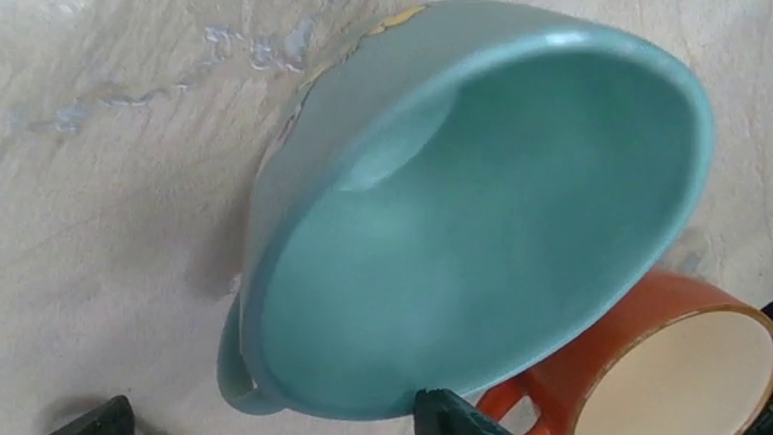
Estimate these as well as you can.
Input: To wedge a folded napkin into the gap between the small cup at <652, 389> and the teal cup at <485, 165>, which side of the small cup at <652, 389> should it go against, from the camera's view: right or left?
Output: left
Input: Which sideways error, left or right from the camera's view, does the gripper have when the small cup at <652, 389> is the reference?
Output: left
